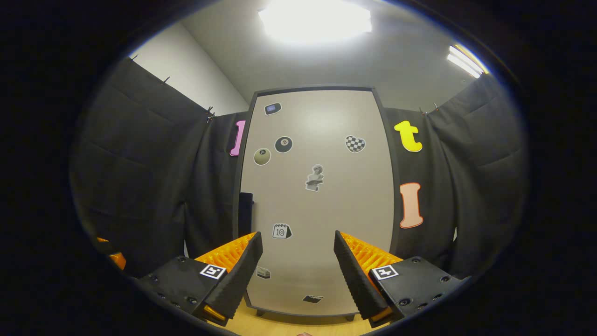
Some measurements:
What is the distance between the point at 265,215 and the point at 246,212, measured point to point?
about 4.7 centimeters
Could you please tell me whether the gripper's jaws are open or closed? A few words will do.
They are open
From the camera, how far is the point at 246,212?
about 29.0 centimeters
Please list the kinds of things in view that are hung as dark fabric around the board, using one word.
Curtains
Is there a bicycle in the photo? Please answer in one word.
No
